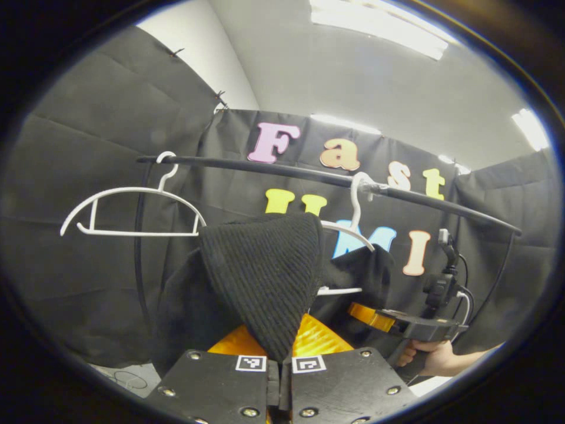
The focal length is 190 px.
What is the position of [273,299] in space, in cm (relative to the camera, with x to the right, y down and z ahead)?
(-0.4, 4.9, 8.4)

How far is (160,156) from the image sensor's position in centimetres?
36.9

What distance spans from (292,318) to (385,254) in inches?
9.92

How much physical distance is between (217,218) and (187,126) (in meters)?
0.76

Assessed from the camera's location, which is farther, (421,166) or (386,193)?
(421,166)

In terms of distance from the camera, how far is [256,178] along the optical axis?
107.0cm

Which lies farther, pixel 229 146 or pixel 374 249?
pixel 229 146

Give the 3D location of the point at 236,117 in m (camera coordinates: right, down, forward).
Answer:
(-0.357, -0.842, 1.268)

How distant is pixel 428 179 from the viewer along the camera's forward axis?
2.750 feet

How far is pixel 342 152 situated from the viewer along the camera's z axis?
1049 millimetres

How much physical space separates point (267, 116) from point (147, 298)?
63.42 inches

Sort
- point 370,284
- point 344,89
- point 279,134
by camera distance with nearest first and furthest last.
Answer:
point 370,284, point 279,134, point 344,89

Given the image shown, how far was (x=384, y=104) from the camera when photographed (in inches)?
79.43

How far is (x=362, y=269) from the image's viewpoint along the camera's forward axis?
0.28 meters

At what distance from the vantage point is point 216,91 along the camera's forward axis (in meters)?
1.28

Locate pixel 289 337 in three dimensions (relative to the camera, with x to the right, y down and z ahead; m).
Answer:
(0.004, 0.067, 0.070)

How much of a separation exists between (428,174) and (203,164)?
45.37 inches

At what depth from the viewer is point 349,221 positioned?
922mm

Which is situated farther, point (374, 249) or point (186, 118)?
point (186, 118)

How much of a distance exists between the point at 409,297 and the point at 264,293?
1.07m

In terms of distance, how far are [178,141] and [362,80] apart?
244.1cm

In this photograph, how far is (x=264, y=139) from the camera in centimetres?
117.9

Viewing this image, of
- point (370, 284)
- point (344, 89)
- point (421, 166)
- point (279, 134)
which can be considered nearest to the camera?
point (370, 284)
